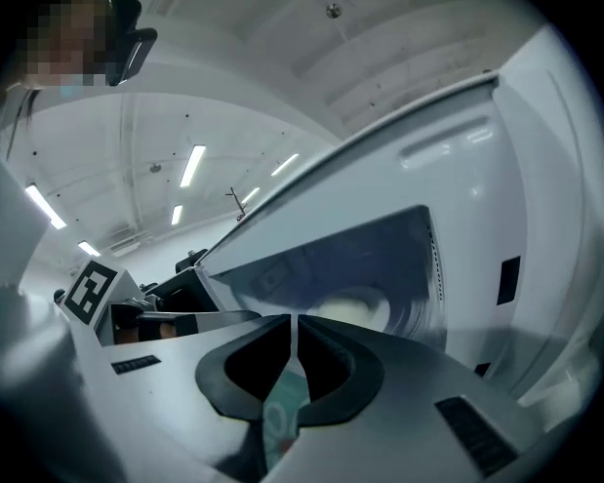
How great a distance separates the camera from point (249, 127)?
9.181 ft

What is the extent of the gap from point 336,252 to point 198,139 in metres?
3.652

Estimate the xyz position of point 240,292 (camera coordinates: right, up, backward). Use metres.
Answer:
(-0.118, -0.098, -0.264)

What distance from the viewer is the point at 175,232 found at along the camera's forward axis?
4.095m

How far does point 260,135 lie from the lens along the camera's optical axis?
3.230 metres

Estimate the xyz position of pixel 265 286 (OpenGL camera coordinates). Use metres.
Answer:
(-0.083, -0.103, -0.326)

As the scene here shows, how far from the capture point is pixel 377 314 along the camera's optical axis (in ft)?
0.597

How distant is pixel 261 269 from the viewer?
327 mm

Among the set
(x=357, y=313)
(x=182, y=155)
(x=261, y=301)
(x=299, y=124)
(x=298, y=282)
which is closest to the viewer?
(x=357, y=313)

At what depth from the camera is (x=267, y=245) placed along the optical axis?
0.096 meters

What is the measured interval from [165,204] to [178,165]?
1595mm

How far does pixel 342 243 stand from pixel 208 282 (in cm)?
30.2

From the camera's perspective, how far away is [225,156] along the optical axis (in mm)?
3285

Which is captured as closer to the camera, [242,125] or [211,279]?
[211,279]

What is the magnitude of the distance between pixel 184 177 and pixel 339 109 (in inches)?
151.29

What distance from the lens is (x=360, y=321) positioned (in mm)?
182

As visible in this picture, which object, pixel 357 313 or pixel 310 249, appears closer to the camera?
pixel 357 313

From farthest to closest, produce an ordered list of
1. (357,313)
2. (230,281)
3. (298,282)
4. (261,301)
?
(298,282) → (261,301) → (230,281) → (357,313)

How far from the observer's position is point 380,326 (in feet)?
0.537

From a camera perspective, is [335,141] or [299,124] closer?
[299,124]

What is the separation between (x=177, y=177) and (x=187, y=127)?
4.899 ft

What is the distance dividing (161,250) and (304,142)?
18.610ft

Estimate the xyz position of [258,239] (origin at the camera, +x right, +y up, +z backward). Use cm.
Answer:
(-3.0, 0.1, -9.8)
